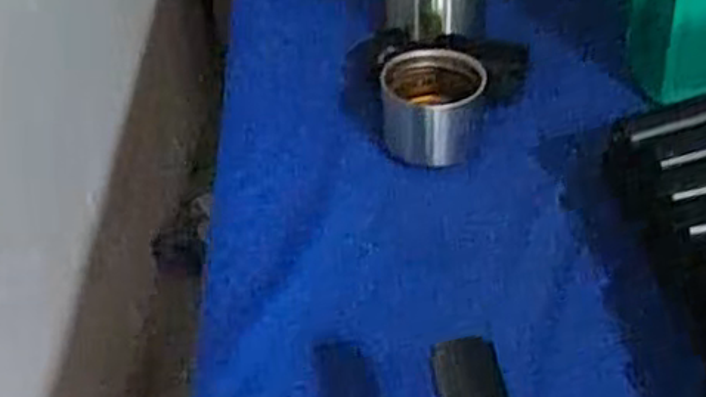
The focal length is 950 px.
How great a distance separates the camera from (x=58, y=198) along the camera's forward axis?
818mm

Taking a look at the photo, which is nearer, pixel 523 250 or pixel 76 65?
pixel 523 250

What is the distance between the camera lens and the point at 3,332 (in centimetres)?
82.7

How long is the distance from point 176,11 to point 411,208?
3.498 feet

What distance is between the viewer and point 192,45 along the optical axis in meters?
1.560

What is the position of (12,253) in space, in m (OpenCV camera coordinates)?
(-0.283, 0.046, 0.802)

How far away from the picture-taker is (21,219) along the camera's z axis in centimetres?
79.3

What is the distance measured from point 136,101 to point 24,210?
2.741ft

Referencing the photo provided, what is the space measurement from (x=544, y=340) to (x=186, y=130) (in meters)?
1.189

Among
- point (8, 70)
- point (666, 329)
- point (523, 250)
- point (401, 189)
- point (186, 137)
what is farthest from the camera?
point (186, 137)

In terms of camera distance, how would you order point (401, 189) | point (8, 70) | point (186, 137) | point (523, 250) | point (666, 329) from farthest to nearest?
point (186, 137)
point (8, 70)
point (401, 189)
point (523, 250)
point (666, 329)

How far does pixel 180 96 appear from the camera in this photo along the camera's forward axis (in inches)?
63.51

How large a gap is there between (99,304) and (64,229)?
0.504m

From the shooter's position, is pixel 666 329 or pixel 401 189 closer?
pixel 666 329

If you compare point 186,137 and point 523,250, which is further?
point 186,137

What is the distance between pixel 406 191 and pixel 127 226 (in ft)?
3.075

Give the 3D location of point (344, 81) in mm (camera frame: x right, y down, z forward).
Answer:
(-5, -77, 635)

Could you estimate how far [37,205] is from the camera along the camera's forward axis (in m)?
0.800

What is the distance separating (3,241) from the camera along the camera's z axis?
0.792 metres

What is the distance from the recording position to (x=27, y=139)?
0.754 meters

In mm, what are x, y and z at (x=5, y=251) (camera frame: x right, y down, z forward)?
(-287, 44, 797)

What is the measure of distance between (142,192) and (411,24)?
0.873 metres

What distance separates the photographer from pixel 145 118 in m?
1.644
